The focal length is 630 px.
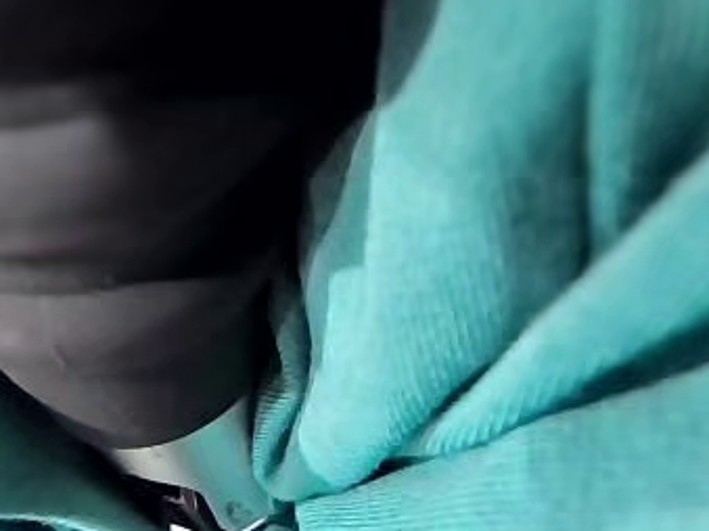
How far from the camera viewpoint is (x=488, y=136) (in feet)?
0.173

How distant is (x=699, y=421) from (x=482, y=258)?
0.073 feet

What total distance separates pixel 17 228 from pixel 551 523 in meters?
0.054

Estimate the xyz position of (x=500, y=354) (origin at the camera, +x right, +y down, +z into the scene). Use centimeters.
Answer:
(1.4, 0.9, 6.1)

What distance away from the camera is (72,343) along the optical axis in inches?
2.39

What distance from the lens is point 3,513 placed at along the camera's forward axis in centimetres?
6.3

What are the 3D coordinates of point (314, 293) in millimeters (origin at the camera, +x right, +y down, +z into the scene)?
(-4, 3, 64)

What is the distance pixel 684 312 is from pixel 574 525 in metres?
0.020

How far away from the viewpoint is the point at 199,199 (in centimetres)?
5.8

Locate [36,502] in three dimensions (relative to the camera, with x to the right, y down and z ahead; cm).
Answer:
(-3.6, 2.6, 6.6)

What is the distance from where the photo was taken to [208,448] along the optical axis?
0.074 meters

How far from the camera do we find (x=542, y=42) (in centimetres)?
5.0

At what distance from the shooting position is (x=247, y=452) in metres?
0.076

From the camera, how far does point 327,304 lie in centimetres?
6.3

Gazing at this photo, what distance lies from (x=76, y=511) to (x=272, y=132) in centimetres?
4.9

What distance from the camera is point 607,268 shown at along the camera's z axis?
5.4cm

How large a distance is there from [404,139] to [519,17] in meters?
0.012
